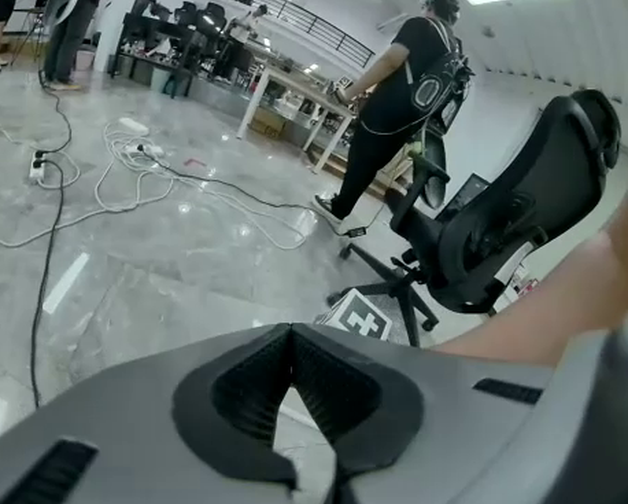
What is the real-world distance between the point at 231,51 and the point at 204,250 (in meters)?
4.376

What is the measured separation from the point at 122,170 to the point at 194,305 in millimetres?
738

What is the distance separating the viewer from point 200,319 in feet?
1.650

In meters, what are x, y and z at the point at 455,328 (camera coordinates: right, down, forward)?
(1.026, 0.571, 1.357)

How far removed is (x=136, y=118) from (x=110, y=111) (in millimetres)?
227

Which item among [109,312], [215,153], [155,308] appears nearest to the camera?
[109,312]

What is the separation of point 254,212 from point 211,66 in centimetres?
402.2

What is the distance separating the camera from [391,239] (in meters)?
2.030

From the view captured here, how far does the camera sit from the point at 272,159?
1819mm

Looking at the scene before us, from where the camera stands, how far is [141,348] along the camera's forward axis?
36.1 centimetres

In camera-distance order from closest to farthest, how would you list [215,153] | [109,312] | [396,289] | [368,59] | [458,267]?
[109,312] < [458,267] < [396,289] < [215,153] < [368,59]

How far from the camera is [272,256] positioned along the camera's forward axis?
86.6 cm

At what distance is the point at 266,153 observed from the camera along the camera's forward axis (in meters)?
1.912

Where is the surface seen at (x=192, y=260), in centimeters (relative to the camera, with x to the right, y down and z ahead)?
(-39.7, 3.5, 61.5)

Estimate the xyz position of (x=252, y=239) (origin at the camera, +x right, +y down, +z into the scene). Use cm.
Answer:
(-26.4, -5.1, 87.0)

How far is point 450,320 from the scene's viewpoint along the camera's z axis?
1404 millimetres

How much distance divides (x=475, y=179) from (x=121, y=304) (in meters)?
3.155

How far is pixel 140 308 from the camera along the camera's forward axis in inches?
16.30

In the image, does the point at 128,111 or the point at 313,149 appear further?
the point at 313,149

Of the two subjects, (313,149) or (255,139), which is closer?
(255,139)

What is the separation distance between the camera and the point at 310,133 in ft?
9.400

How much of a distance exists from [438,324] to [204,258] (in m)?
1.399

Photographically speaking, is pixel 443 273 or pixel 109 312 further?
pixel 443 273
